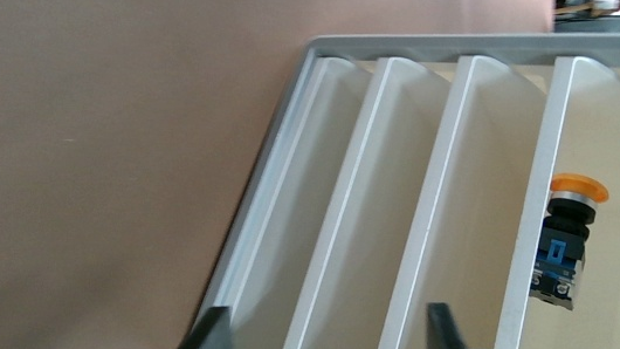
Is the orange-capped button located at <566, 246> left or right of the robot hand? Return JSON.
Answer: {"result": "right"}
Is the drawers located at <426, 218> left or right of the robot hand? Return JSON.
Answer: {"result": "right"}
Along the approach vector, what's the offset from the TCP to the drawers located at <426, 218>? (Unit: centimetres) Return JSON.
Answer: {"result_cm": 12.9}
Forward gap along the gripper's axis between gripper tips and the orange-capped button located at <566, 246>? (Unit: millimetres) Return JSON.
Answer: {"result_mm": 106}
